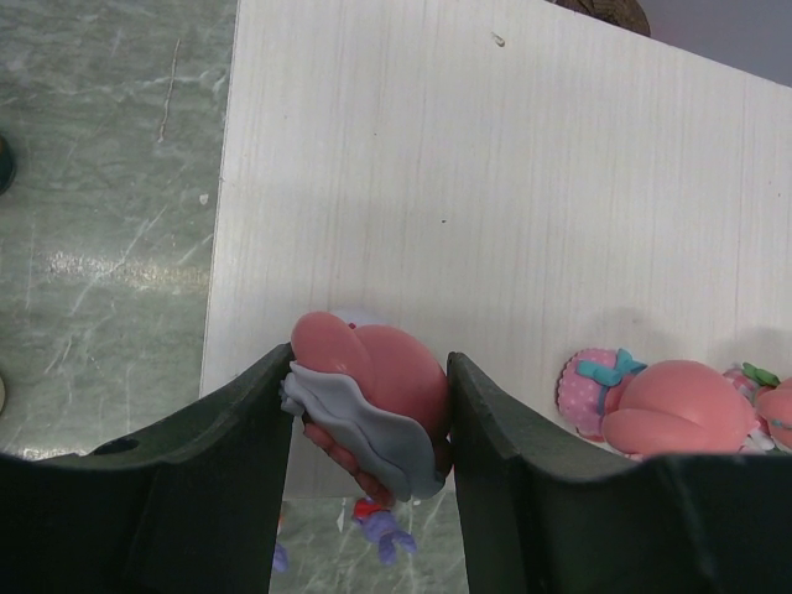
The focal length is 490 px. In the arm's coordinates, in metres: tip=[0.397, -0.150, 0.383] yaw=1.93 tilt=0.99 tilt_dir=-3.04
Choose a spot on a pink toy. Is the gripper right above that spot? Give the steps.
Pink toy: at (677, 407)
Going straight down, the gripper lands at: (375, 357)
Offset right in the picture ~ 0.090 m
Offset up in the picture ~ -0.014 m
Picture right, in the arm's axes = (cos(yaw), sin(yaw)) = (cos(1.93), sin(1.93)) = (-0.352, 0.936)
Picture up, in the arm's axes = (-sin(yaw), cos(yaw)) = (-0.936, -0.352)
Move = offset right * picture right + offset up * picture up = 0.090 * (-0.352, 0.936) + (-0.014) * (-0.936, -0.352) = (-0.019, 0.089) m
Target = tip + move = (0.397, -0.150) + (-0.019, 0.089) = (0.378, -0.061) m
Distance to move = sqrt((-0.019)**2 + 0.089**2) = 0.091 m
Lined up (within 0.02 m)? 0.091 >= 0.02, so no
